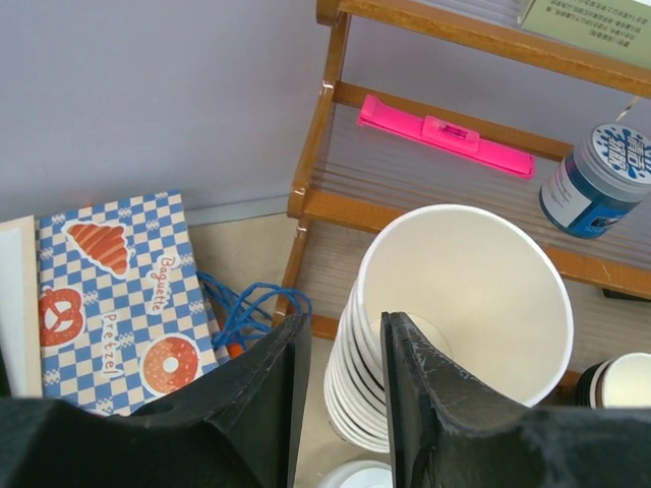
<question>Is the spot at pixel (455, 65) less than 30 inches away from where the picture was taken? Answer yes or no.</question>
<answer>Yes.</answer>
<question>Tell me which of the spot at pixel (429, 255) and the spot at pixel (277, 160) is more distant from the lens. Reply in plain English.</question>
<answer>Between the spot at pixel (429, 255) and the spot at pixel (277, 160), the more distant from the lens is the spot at pixel (277, 160).</answer>
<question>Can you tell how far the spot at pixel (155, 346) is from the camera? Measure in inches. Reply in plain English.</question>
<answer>Measured from the camera, the spot at pixel (155, 346) is 14.9 inches away.</answer>
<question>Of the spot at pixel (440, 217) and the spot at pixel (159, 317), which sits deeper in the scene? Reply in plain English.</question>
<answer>Of the spot at pixel (440, 217) and the spot at pixel (159, 317), the more distant from the viewpoint is the spot at pixel (159, 317).</answer>
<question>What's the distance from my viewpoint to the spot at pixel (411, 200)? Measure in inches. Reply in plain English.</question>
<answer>The z-distance from the camera to the spot at pixel (411, 200) is 13.6 inches.</answer>
